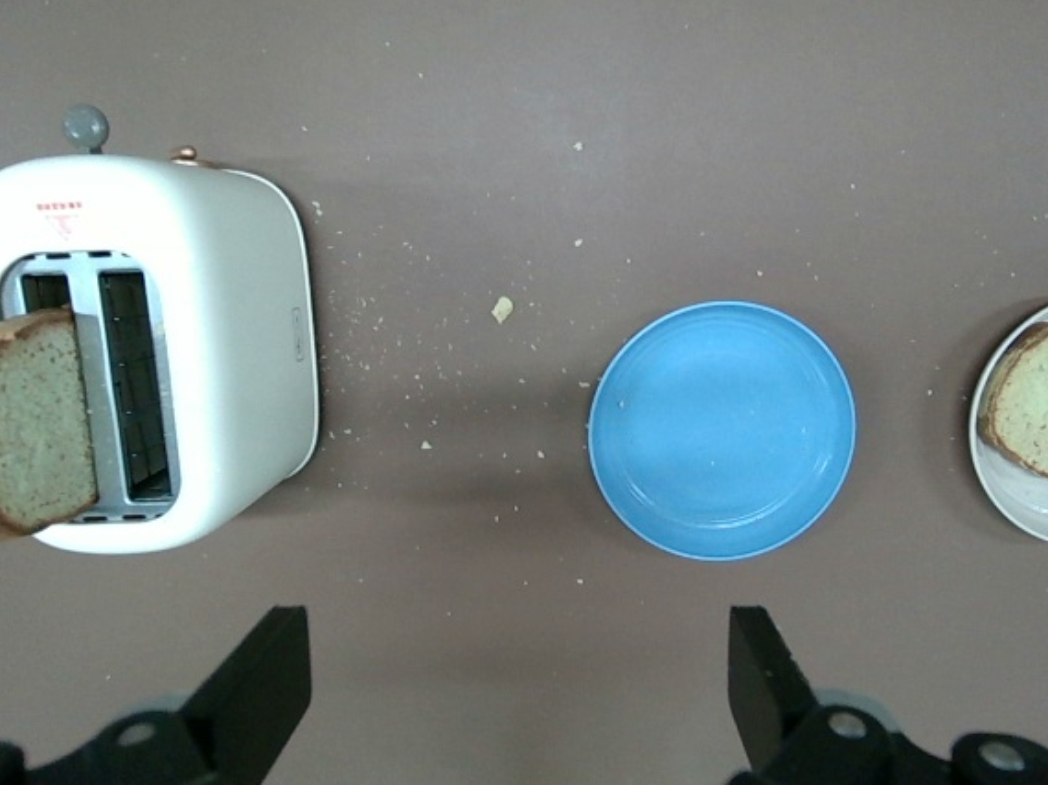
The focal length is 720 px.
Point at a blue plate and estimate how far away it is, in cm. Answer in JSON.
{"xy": [721, 418], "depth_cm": 54.4}
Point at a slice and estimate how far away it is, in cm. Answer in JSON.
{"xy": [32, 434], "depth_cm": 34.9}
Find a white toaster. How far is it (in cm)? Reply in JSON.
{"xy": [175, 260], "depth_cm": 37.4}
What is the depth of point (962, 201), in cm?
52.6
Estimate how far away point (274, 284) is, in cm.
46.1
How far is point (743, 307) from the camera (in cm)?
52.0
